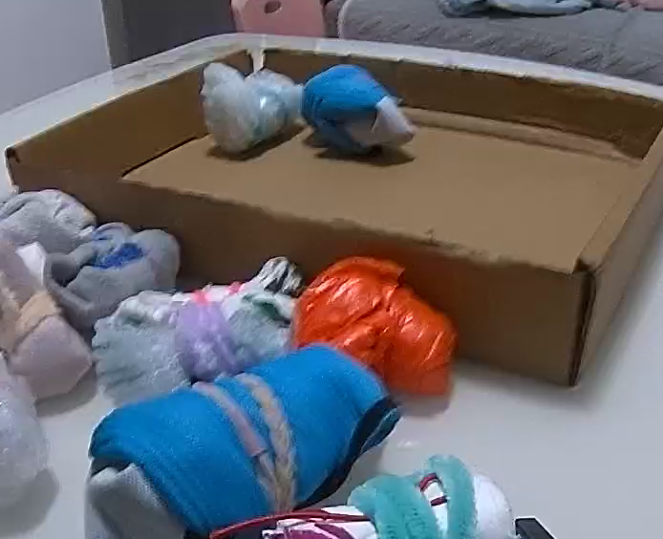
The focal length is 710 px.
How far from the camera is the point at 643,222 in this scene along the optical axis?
28.0cm

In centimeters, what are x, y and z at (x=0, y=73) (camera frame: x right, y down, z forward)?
(-75.8, -46.7, 145.5)

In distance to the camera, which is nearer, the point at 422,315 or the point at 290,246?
the point at 422,315

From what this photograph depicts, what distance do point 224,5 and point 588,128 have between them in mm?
2156

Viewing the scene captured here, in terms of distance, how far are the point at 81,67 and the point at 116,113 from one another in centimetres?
136.1

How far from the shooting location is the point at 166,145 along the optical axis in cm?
47.5

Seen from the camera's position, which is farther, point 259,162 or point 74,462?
point 259,162

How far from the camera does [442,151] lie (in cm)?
43.2

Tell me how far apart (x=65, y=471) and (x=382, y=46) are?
0.600 metres

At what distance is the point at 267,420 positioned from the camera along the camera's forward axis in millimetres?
177

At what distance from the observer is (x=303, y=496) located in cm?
18.1

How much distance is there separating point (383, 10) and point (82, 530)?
141.1 cm

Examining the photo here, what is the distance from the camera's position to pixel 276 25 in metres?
1.386

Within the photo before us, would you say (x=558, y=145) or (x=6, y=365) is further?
(x=558, y=145)

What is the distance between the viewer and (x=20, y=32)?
1.465 meters

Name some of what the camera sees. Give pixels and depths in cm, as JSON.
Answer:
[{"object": "blue roll", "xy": [245, 438], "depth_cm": 17.2}]

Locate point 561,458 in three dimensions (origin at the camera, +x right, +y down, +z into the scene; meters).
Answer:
(0.073, 0.059, 0.211)

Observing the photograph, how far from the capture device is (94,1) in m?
1.609
